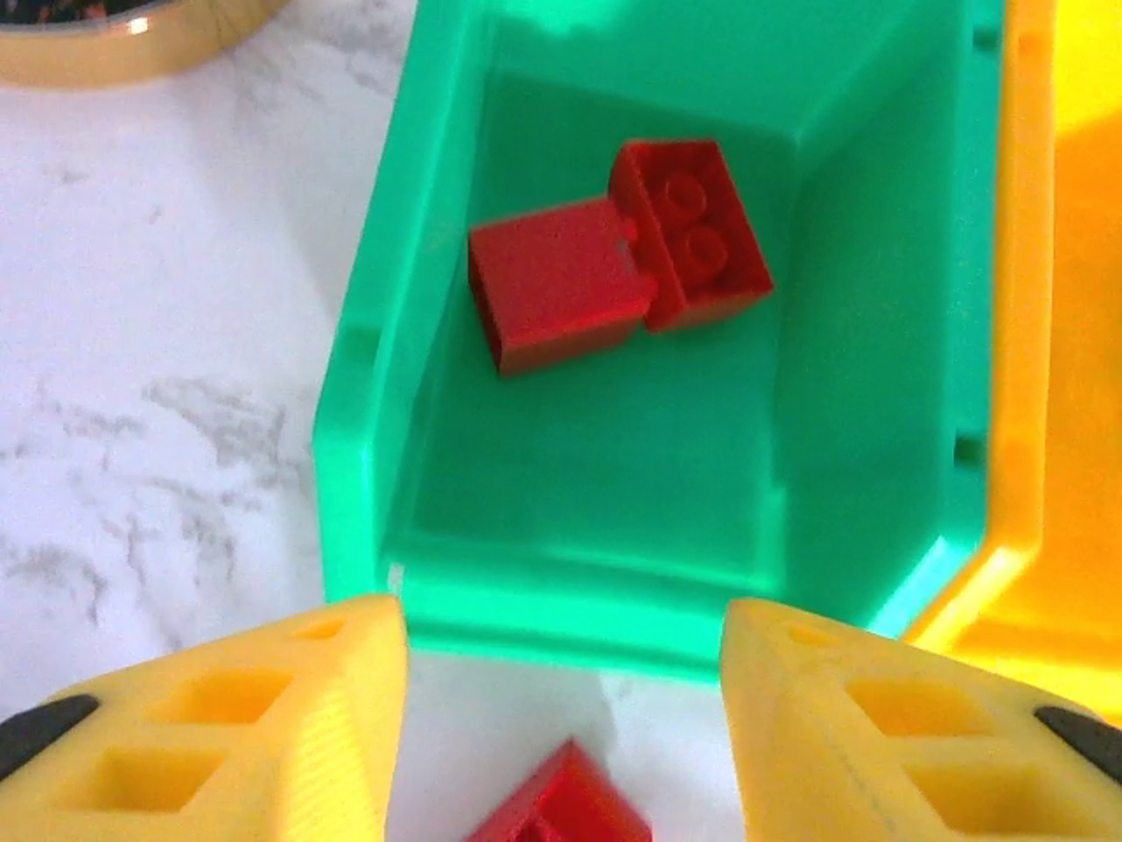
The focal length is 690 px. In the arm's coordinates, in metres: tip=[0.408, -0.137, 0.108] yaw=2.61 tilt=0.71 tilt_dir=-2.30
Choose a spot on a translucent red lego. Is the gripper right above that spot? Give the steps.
Translucent red lego: pixel (567, 802)
Where the gripper would land: (526, 601)
Gap right in the image ≈ 0.014 m
Gap up in the image ≈ -0.049 m
Image right, in the arm's axes = (cos(yaw), sin(yaw)) = (cos(2.61), sin(2.61)) = (-0.862, 0.507)
Image up, in the arm's axes = (-sin(yaw), cos(yaw)) = (-0.507, -0.862)
Move = gap right * image right + gap up * image up = 0.014 * (-0.862, 0.507) + (-0.049) * (-0.507, -0.862) = (0.013, 0.049) m
Target = tip + move = (0.408, -0.137) + (0.013, 0.049) = (0.421, -0.088) m
Length of the move = sqrt(0.013^2 + 0.049^2) = 0.051 m
Lined up (within 0.02 m)? 0.051 >= 0.02, so no
